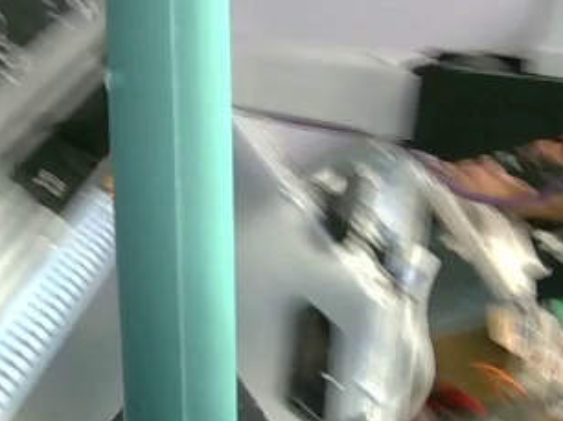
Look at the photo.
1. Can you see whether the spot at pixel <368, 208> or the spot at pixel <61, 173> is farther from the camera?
The spot at pixel <368, 208>
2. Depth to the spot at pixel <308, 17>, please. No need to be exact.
89 cm
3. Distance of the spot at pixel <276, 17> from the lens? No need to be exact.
90 cm
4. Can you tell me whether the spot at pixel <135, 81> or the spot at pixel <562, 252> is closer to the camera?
The spot at pixel <135, 81>
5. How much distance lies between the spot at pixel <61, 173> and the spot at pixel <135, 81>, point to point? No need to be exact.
59 cm
